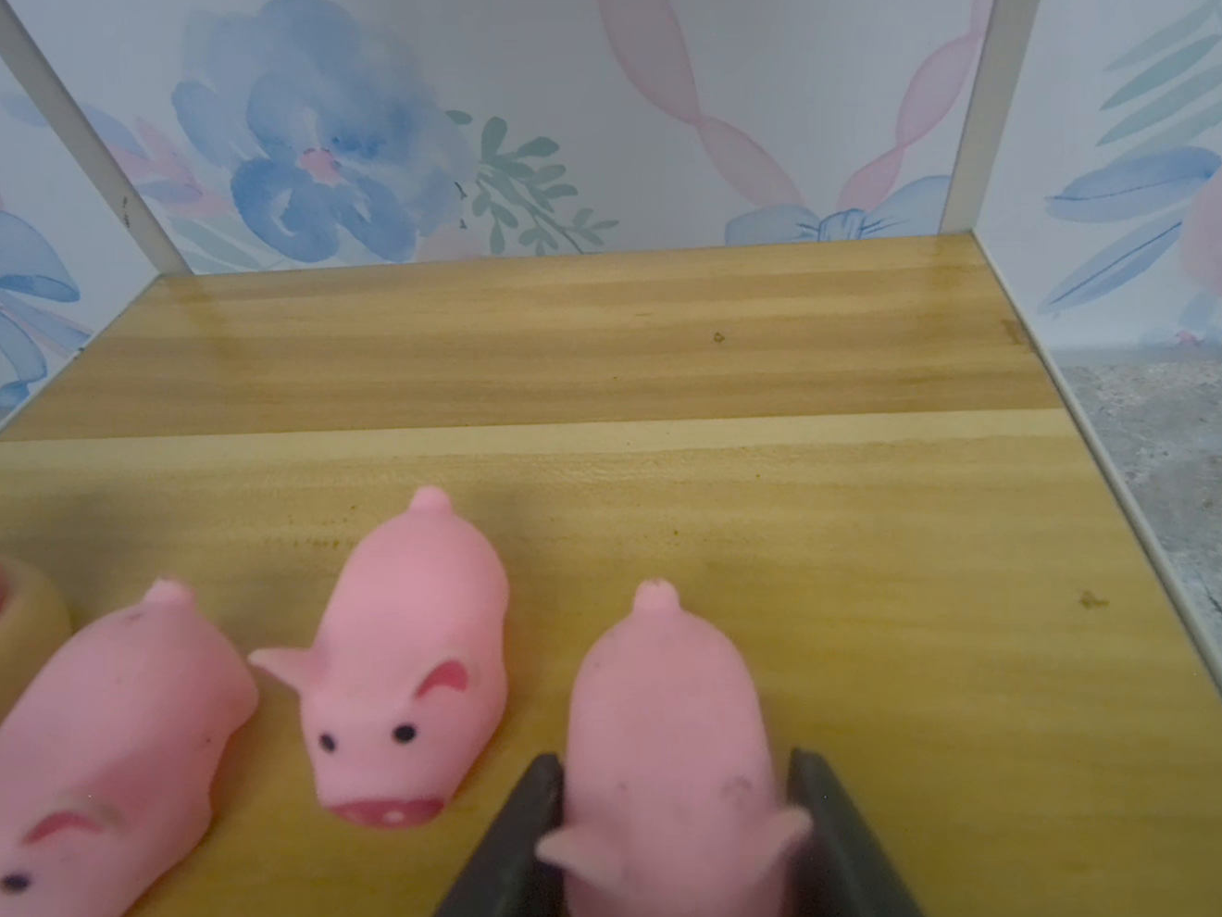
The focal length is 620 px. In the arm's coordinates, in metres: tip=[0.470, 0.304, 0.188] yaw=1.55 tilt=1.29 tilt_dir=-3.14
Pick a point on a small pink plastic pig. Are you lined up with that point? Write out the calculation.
Small pink plastic pig: pixel (679, 835)
Spot straight below the gripper: (689, 788)
Error right in the picture ≈ 0.000 m
Error up in the picture ≈ -0.011 m
Picture right, in the arm's axes = (cos(yaw), sin(yaw)) = (cos(1.55), sin(1.55)) = (0.021, 1.000)
Picture up, in the arm's axes = (-sin(yaw), cos(yaw)) = (-1.000, 0.021)
Move = error right × picture right + error up × picture up = 0.000 × (0.021, 1.000) + (-0.011) × (-1.000, 0.021) = (0.011, 0.000) m
Goal = tip + move = (0.470, 0.304) + (0.011, 0.000) = (0.481, 0.304) m
Distance to move = √(0.011² + 0.000²) = 0.011 m
Lined up (within 0.02 m)? 0.011 < 0.02, so yes
